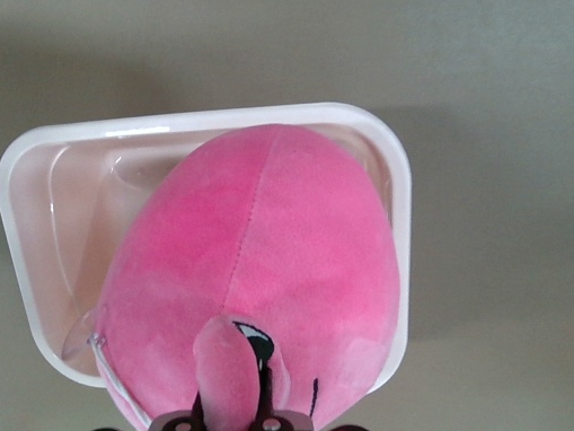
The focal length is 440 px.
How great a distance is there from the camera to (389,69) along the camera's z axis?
41.7cm

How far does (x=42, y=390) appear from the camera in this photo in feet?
1.888

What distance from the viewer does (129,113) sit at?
0.458 meters

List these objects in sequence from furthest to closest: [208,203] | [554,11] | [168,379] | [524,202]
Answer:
[524,202]
[554,11]
[208,203]
[168,379]

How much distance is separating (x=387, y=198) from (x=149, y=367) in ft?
0.678

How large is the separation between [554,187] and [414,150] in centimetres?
13.6

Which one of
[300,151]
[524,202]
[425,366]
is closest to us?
[300,151]

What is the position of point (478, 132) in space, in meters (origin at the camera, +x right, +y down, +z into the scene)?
(0.181, -0.078, 0.422)

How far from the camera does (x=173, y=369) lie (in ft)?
0.542

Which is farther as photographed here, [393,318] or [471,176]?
[471,176]

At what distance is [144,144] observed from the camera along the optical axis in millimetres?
458

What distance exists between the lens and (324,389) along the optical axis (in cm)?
18.2

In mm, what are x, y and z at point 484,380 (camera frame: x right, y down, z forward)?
(220, 185, 487)

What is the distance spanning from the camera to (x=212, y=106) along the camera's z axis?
1.459 feet

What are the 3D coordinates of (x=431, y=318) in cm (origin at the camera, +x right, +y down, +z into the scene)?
(15.7, 11.3, 47.8)

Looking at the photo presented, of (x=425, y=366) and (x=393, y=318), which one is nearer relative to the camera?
(x=393, y=318)

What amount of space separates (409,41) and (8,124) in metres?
0.435

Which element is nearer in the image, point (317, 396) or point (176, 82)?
point (317, 396)

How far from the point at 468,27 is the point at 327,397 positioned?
0.357 meters

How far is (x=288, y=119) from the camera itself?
0.994 ft

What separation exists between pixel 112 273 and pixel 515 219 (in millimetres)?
389

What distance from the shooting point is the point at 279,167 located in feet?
0.691

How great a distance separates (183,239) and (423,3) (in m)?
0.334
